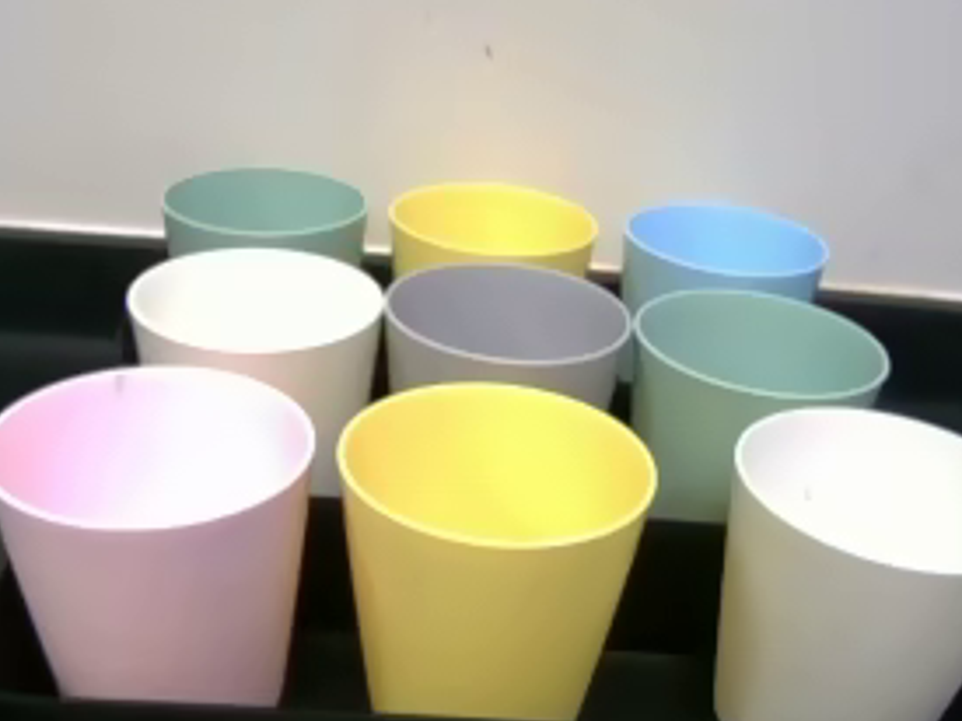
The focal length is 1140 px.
[request] Any idea how wide the pink cup located at 145,460 is (millimetres)?
[reply] roughly 68 mm
[request] Do you think the green cup located at 753,355 or the pink cup located at 145,460 is closer to the camera?
[reply] the pink cup
[request] Guess how far the yellow cup located at 494,474 is from the lens. Measure in millimetres.
[reply] roughly 324 mm
[request] Give me the direct distance from the yellow cup located at 494,474 to the green cup located at 753,355. Measure in millimetres.
[reply] roughly 133 mm
